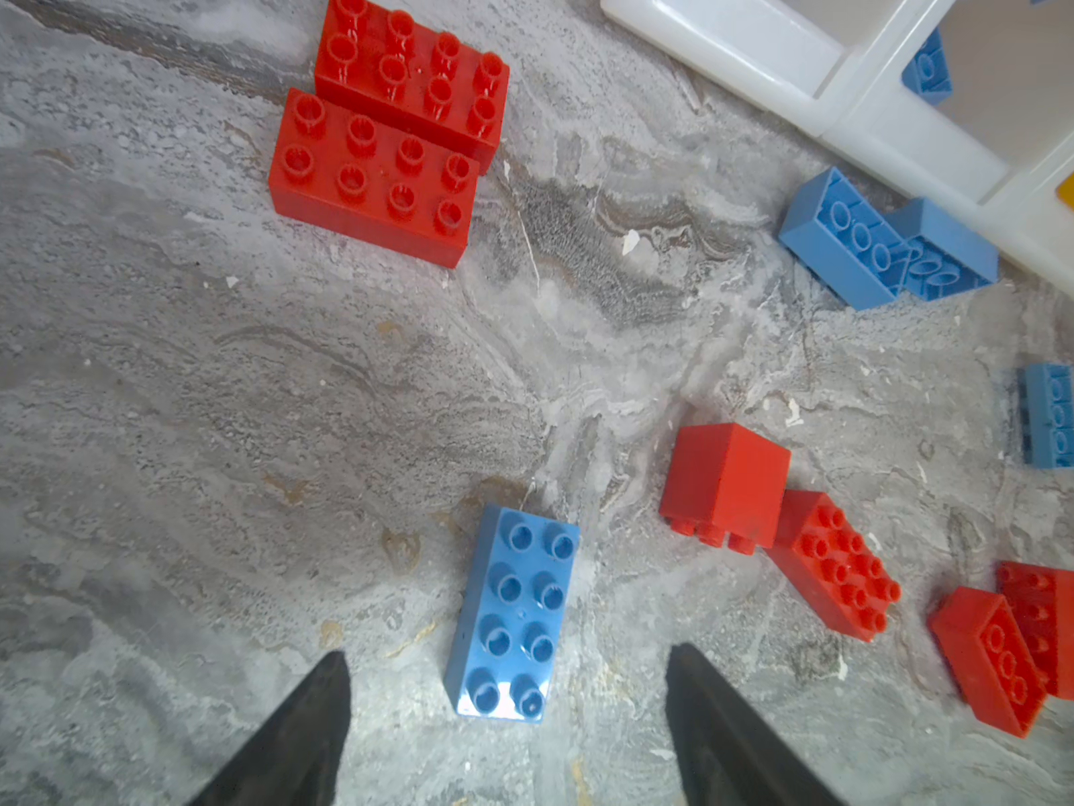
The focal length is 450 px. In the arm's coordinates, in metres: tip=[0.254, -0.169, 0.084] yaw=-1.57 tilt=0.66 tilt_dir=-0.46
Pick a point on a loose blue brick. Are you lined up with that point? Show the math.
Loose blue brick: pixel (515, 607)
Going straight down, the gripper lands at: (435, 589)
Gap right in the image ≈ 0.024 m
Gap up in the image ≈ -0.004 m
Image right, in the arm's axes = (cos(yaw), sin(yaw)) = (cos(-1.57), sin(-1.57)) = (0.001, -1.000)
Image up, in the arm's axes = (-sin(yaw), cos(yaw)) = (1.000, 0.001)
Move = gap right × image right + gap up × image up = 0.024 × (0.001, -1.000) + (-0.004) × (1.000, 0.001) = (-0.004, -0.024) m
New position = tip + move = (0.254, -0.169) + (-0.004, -0.024) = (0.250, -0.193) m
Distance to move = √((-0.004)² + (-0.024)²) = 0.024 m
Lined up (within 0.02 m)? 0.024 ≥ 0.02, so no
